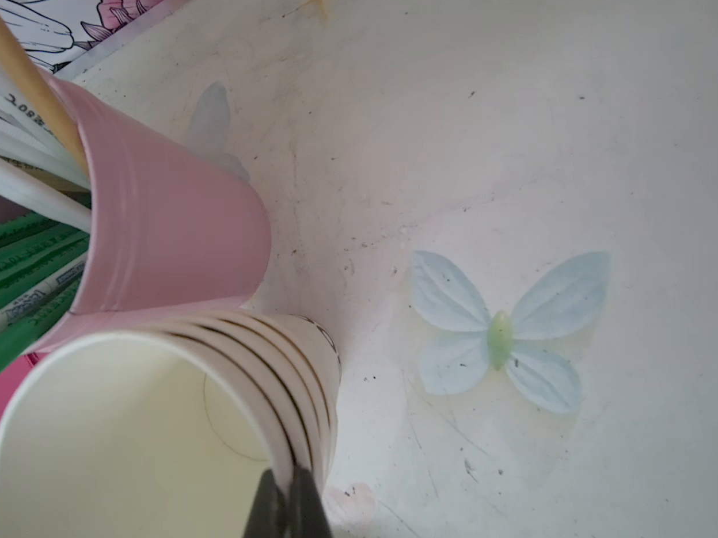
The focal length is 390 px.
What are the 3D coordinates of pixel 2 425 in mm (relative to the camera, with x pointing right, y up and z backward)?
(-98, -41, -91)

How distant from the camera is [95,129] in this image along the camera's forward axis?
11.9 centimetres

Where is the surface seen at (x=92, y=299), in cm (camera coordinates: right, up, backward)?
(-9.4, -1.0, -12.2)

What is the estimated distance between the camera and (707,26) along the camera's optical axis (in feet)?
0.800

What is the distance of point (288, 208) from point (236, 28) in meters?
0.137

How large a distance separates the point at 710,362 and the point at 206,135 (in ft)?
1.096

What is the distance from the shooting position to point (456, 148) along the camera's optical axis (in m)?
0.259

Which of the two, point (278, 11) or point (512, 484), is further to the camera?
point (278, 11)

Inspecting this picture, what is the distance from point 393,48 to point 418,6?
0.028 m

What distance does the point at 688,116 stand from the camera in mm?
244

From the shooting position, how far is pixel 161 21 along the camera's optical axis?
29.3 centimetres

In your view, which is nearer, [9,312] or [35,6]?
[9,312]

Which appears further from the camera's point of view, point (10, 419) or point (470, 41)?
point (470, 41)

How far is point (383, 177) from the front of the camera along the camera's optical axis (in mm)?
265

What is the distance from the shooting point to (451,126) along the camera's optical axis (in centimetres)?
26.0

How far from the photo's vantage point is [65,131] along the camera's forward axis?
111 millimetres

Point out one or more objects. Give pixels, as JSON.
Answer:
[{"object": "top white paper cup", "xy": [127, 441]}]

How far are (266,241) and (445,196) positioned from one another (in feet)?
0.396
